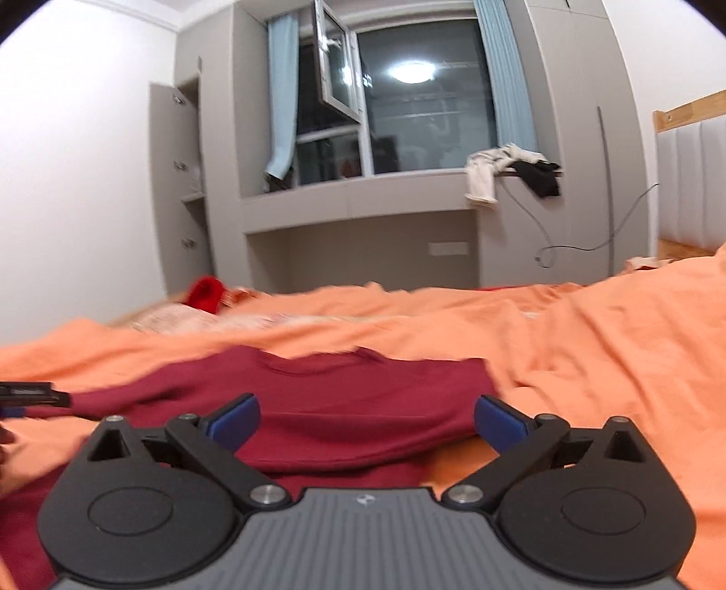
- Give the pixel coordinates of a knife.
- I don't see any knife in this image.
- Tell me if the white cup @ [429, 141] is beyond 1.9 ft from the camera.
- I don't see any white cup in this image.
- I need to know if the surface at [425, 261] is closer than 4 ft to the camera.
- No.
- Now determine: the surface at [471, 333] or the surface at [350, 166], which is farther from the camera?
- Looks like the surface at [350, 166].
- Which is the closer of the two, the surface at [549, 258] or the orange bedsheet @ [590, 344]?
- The orange bedsheet @ [590, 344] is closer to the camera.
